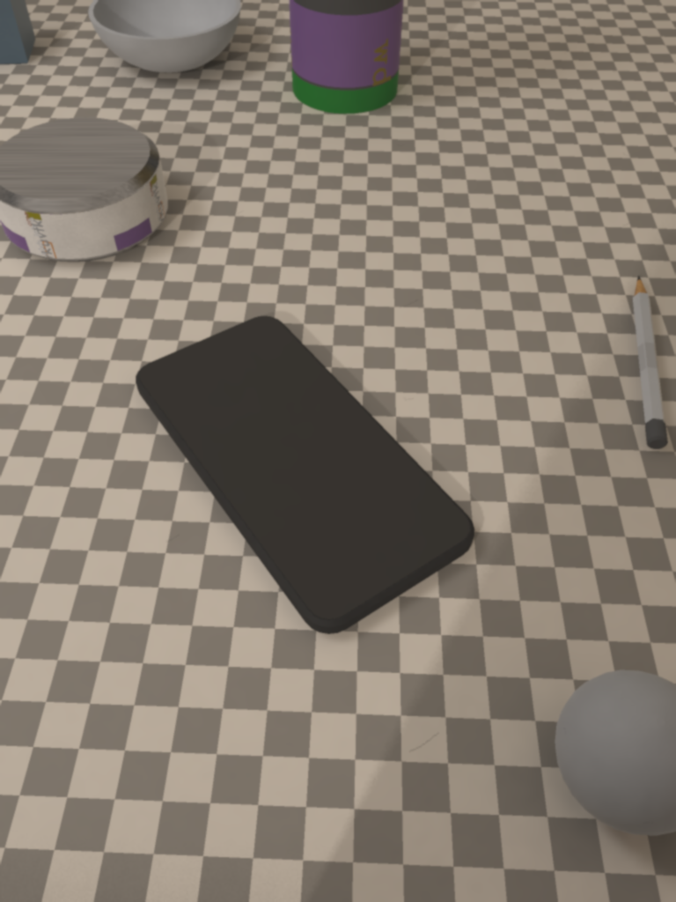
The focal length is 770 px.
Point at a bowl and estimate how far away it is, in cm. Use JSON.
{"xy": [165, 25], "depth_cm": 54.5}
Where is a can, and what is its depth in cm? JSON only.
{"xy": [80, 188], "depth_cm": 36.6}
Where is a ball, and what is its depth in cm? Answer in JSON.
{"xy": [621, 750], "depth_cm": 19.8}
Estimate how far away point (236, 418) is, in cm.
31.0
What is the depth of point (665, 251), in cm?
39.7
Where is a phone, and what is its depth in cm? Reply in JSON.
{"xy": [304, 472], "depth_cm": 29.3}
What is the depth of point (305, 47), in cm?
46.2
